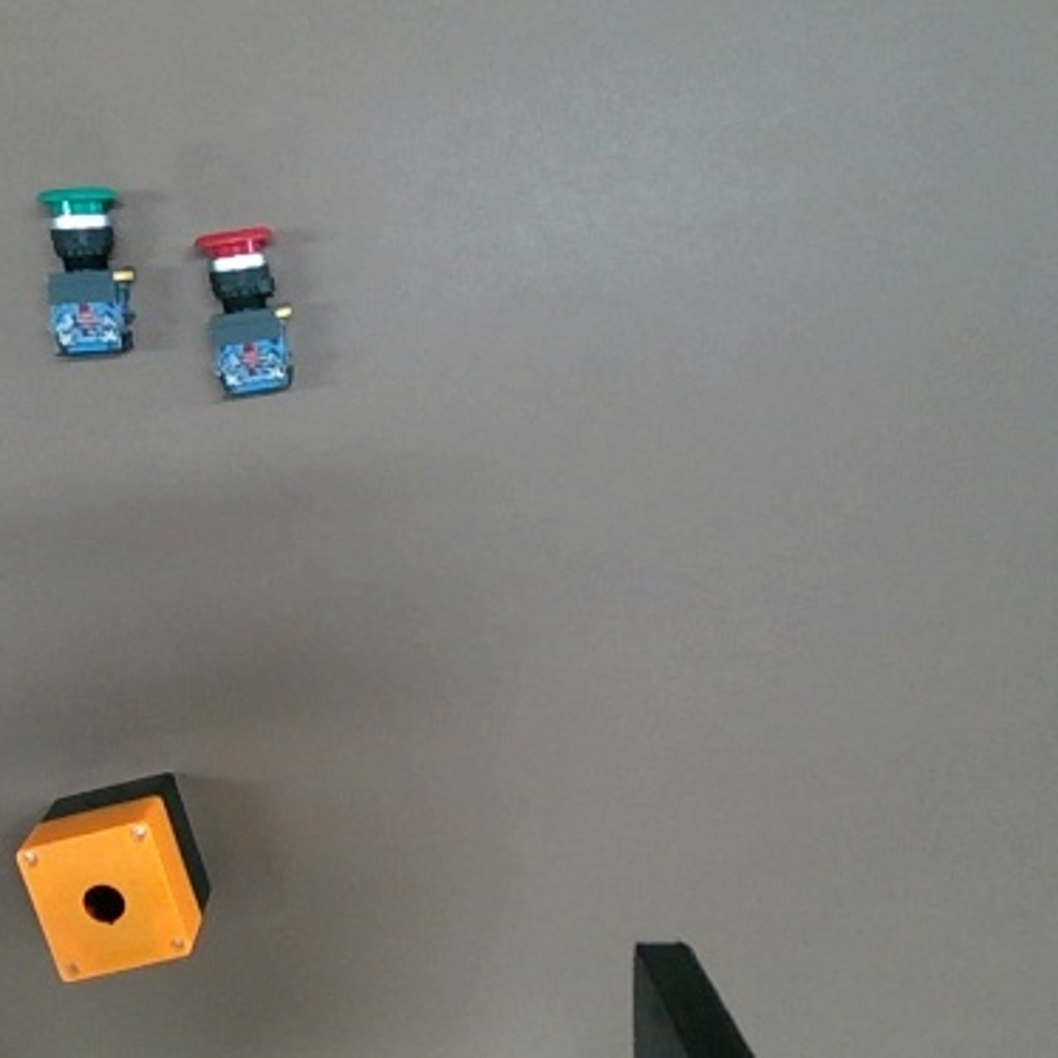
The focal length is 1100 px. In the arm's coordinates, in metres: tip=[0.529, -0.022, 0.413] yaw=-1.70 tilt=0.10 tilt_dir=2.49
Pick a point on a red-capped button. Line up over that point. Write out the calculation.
Red-capped button: at (239, 309)
Where the gripper would land: (399, 515)
Gap right in the image: about -0.077 m
Gap up in the image: about 0.106 m
Image right, in the arm's axes = (cos(yaw), sin(yaw)) = (cos(-1.70), sin(-1.70)) = (-0.129, -0.992)
Image up, in the arm's axes = (-sin(yaw), cos(yaw)) = (0.992, -0.129)
Move = gap right * image right + gap up * image up = -0.077 * (-0.129, -0.992) + 0.106 * (0.992, -0.129) = (0.115, 0.063) m
Goal = tip + move = (0.529, -0.022) + (0.115, 0.063) = (0.644, 0.041) m
Distance to move = sqrt(0.115^2 + 0.063^2) = 0.131 m
Lined up already (within 0.02 m)? 0.131 >= 0.02, so no
